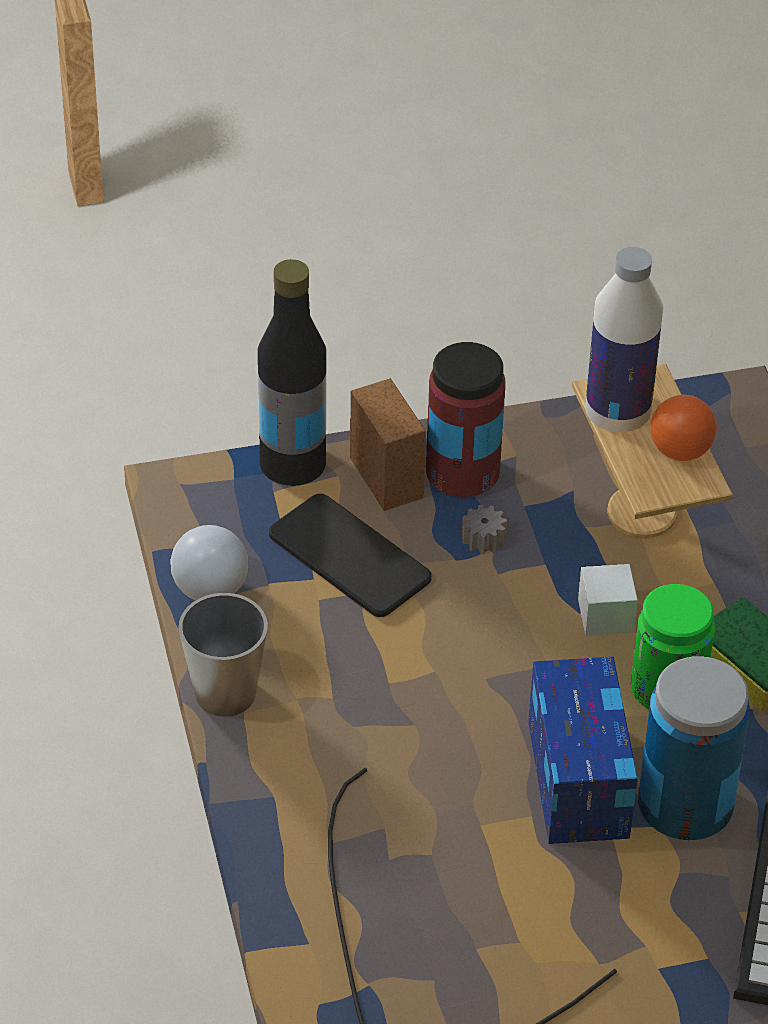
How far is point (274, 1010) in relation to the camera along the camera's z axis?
7.341 feet

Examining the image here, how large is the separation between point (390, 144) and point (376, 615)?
1.960 metres

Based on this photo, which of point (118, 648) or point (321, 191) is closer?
point (118, 648)

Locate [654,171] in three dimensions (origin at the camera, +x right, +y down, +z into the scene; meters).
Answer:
(0.401, -0.505, 4.333)

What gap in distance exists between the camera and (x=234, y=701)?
7.939 ft

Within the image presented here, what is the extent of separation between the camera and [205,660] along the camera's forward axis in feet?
7.782

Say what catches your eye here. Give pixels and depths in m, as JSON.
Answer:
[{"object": "cup", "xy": [224, 651], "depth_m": 2.453}, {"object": "gear", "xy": [484, 529], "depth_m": 2.558}]

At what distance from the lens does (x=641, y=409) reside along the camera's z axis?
2523 millimetres

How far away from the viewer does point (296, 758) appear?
2.407 meters

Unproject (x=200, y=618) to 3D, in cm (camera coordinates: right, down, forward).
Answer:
(-15.2, 8.8, 242.0)

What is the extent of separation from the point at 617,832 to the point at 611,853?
17 millimetres

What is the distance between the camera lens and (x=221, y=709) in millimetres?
2427

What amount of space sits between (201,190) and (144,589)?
787mm

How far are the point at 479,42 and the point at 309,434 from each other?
81.86 inches

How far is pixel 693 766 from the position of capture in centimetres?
228.0

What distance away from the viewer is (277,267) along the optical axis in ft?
8.124

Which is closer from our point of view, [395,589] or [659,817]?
[659,817]

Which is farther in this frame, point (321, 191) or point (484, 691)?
point (321, 191)
